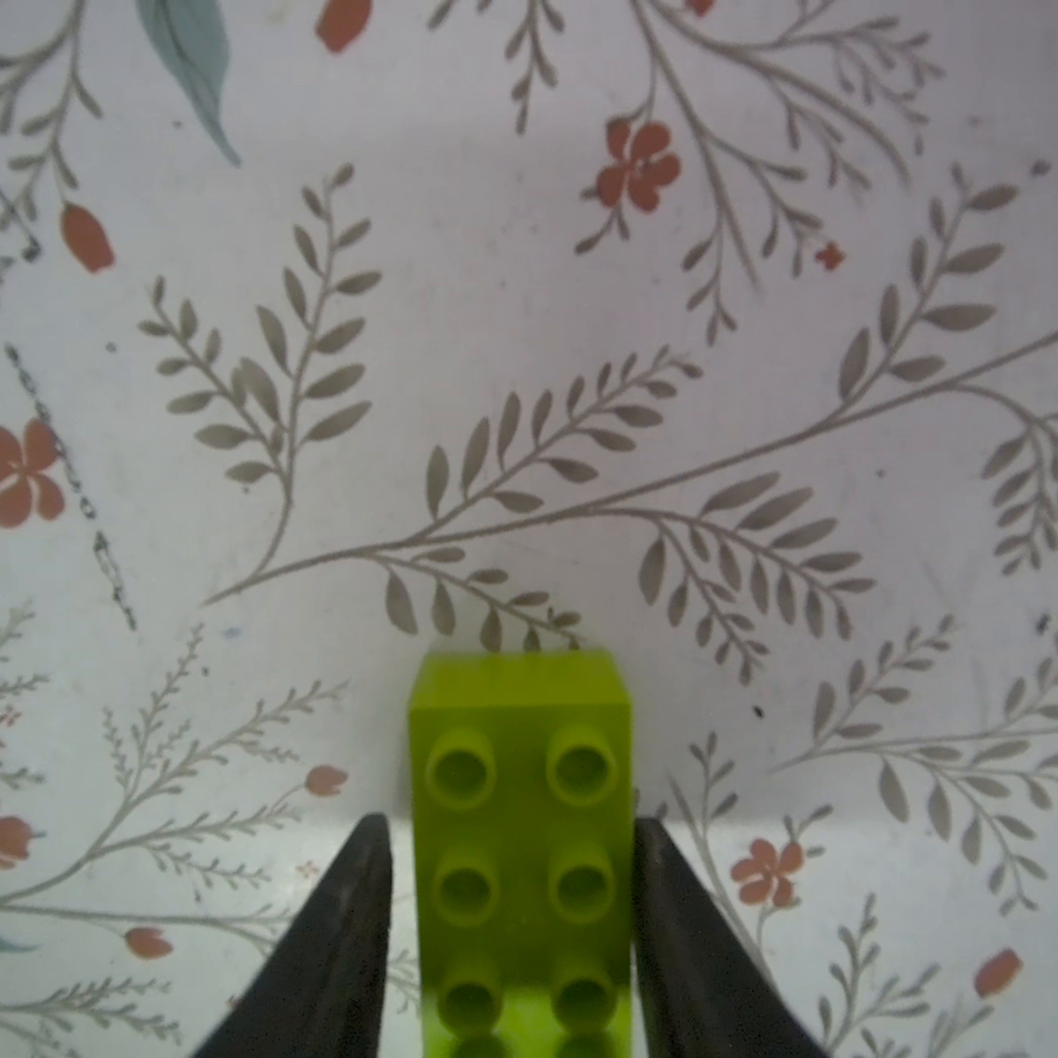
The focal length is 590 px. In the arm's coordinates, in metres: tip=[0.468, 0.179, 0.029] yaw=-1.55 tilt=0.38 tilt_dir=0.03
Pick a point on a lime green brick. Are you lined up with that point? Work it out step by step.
Lime green brick: pixel (519, 721)
Spot straight below the gripper: (514, 855)
Error right in the picture ~ 0.001 m
Error up in the picture ~ 0.025 m
Picture right, in the arm's axes = (cos(yaw), sin(yaw)) = (cos(-1.55), sin(-1.55)) = (0.021, -1.000)
Picture up, in the arm's axes = (-sin(yaw), cos(yaw)) = (1.000, 0.021)
Move = error right * picture right + error up * picture up = 0.001 * (0.021, -1.000) + 0.025 * (1.000, 0.021) = (0.025, 0.000) m
New position = tip + move = (0.468, 0.179) + (0.025, 0.000) = (0.493, 0.179) m
Distance to move = sqrt(0.025**2 + 0.000**2) = 0.025 m
Lined up (within 0.02 m)? 0.025 >= 0.02, so no
